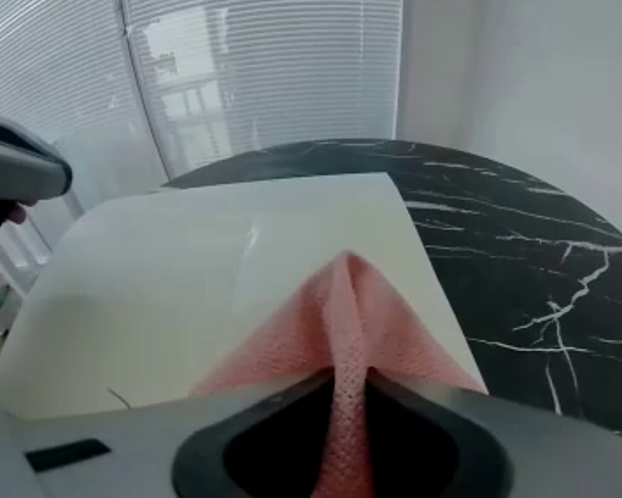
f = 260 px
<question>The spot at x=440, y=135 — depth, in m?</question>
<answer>Approximately 1.050 m.</answer>
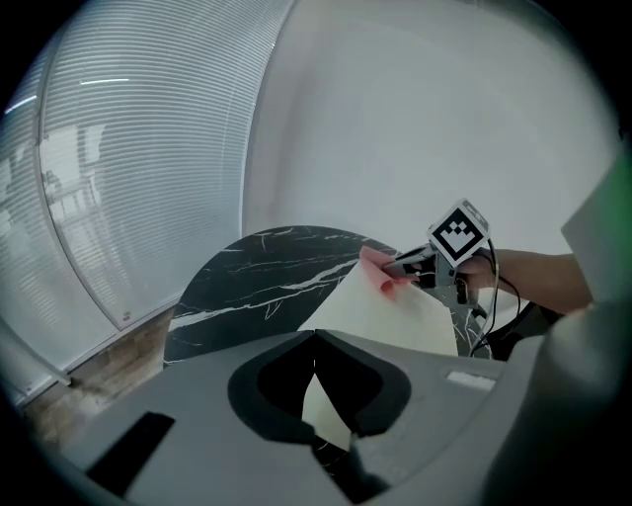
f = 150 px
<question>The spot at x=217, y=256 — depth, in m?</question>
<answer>Approximately 0.305 m.</answer>
